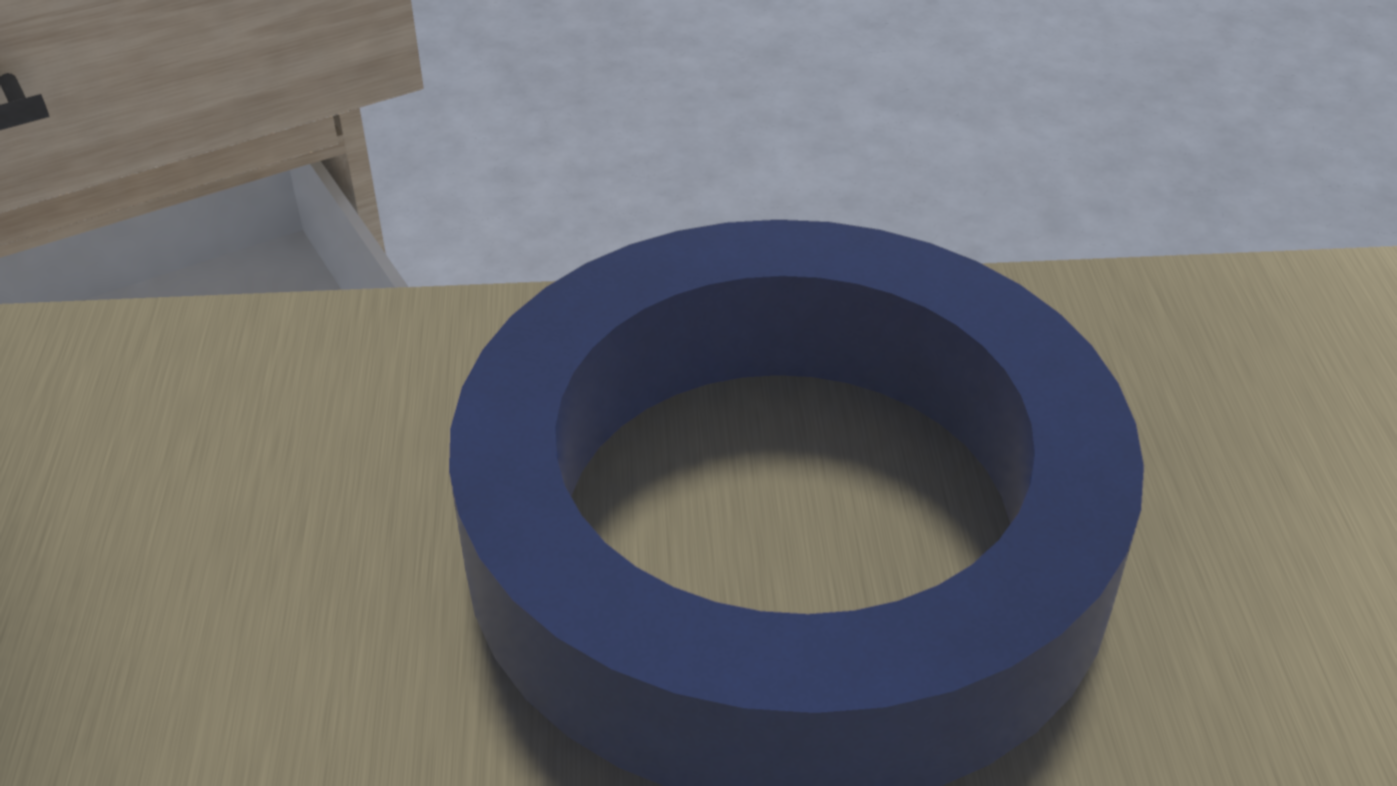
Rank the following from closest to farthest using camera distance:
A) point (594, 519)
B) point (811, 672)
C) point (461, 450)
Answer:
point (811, 672) → point (461, 450) → point (594, 519)

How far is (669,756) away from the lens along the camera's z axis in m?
0.22

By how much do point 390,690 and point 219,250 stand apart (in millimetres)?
1034

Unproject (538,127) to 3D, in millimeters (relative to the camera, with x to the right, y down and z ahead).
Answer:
(-201, -335, 1916)

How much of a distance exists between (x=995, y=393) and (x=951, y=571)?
31 millimetres

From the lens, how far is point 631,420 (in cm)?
27.8

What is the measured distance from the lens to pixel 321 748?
0.23 meters

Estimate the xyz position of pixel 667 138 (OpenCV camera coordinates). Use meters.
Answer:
(-0.039, -0.318, 1.898)

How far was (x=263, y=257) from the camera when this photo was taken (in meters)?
1.20

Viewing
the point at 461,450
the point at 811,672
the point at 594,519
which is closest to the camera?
the point at 811,672

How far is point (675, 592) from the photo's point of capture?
0.22 m

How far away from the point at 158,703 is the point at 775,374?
122 mm

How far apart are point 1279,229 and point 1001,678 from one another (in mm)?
1688

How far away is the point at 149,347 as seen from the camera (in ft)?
0.96

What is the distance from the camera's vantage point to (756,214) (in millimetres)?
1781

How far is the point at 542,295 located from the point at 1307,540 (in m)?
0.14

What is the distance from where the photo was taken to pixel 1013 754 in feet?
0.74

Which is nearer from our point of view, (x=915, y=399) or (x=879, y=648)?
(x=879, y=648)

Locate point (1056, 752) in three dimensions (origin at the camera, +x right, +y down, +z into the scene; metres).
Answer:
(0.053, 0.054, 0.227)

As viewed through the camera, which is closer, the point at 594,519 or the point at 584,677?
the point at 584,677

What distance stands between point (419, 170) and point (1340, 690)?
66.99 inches

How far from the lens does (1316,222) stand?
1769 mm
